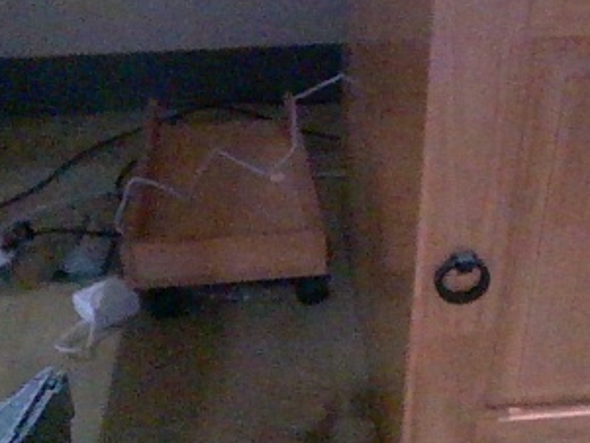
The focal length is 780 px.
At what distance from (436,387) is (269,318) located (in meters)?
0.402

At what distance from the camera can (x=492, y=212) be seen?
21.60 inches

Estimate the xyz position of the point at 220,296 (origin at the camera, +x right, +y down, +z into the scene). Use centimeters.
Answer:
(-9.9, 10.1, 104.6)

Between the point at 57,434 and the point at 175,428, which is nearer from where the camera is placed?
the point at 57,434

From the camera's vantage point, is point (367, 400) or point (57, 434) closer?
point (57, 434)

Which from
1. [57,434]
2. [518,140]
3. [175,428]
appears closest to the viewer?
[57,434]

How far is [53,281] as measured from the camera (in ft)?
3.650

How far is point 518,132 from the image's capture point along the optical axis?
0.516 metres

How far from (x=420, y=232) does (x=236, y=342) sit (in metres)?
0.460

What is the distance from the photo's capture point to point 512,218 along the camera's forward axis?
0.550m

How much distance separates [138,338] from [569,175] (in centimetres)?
60.9

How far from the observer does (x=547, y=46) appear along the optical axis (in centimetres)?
48.1

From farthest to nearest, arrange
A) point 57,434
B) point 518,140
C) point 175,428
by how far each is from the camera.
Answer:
point 175,428, point 518,140, point 57,434

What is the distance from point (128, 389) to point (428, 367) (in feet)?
1.360

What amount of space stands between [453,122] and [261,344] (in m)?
0.514

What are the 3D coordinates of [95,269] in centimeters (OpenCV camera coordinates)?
(-28.9, 7.0, 114.0)

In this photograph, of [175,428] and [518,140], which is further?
[175,428]

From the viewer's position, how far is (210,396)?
0.880 m

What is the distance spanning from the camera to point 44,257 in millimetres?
1169

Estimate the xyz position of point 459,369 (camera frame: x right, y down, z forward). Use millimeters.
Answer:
(131, 118, 615)

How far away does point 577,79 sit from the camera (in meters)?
0.499

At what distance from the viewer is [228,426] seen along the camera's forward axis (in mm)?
840

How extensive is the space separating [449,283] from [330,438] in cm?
31.4
